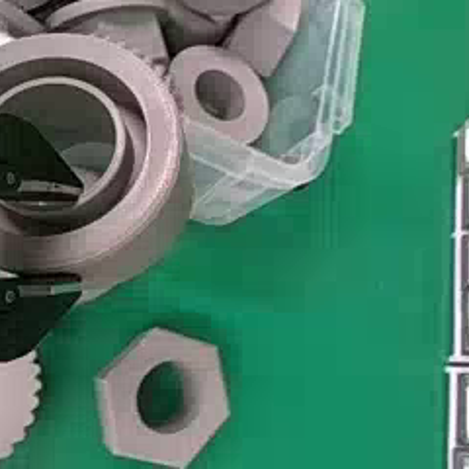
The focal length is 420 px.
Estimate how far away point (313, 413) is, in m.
0.40
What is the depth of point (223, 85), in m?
0.39
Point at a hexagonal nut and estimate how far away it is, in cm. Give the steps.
Pixel: (169, 444)
Opposite edges: (101, 408), (224, 388)
Size in the image = sqrt((224 - 101)**2 + (408 - 388)**2) = 125 px
True size ~ 8.8 cm
Distance from the camera = focal length * true size / size in the image = 420 * 8.8 / 125 = 29.6 cm
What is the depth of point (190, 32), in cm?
38.2
